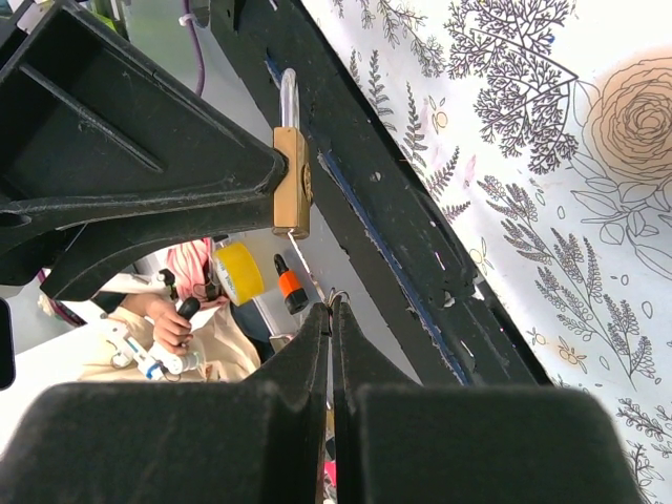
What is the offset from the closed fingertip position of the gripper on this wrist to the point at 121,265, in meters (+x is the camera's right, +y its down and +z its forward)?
(-0.094, -0.015, 0.033)

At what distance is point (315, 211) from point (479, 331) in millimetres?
181

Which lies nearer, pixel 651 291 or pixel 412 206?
pixel 651 291

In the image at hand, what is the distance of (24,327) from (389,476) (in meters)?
2.546

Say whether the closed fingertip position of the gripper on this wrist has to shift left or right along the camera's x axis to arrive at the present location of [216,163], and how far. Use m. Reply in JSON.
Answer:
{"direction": "left", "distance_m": 0.034}

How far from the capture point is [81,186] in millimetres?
128

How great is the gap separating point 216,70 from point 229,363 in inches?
29.47

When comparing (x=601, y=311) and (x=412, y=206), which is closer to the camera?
(x=601, y=311)

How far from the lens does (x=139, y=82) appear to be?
12.7cm

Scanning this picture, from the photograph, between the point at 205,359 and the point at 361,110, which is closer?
the point at 361,110

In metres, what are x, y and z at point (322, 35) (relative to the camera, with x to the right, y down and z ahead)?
(-0.009, -0.141, 0.260)

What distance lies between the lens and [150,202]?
12.1 cm

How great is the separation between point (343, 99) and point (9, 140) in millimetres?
190

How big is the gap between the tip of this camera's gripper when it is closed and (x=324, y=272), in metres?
0.261

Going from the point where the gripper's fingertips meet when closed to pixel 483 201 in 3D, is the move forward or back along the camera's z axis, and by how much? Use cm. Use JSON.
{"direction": "forward", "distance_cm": 5.1}

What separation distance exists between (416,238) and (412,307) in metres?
0.054

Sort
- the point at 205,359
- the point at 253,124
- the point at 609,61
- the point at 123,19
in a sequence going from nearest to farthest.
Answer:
the point at 609,61 → the point at 253,124 → the point at 123,19 → the point at 205,359

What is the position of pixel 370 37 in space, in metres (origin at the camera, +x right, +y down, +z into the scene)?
(0.018, -0.118, 0.220)

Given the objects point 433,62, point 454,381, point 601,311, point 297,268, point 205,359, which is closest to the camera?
point 601,311

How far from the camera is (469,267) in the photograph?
0.234m

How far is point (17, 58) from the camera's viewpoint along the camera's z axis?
0.116 meters

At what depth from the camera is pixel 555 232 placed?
17.4cm

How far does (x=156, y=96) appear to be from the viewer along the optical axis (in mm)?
126

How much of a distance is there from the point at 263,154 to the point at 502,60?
10.8 centimetres

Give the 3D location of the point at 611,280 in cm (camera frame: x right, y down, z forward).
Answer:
(10.9, 1.0, 16.1)

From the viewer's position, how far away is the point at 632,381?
0.172 m

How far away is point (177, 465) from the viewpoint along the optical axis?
0.031 meters
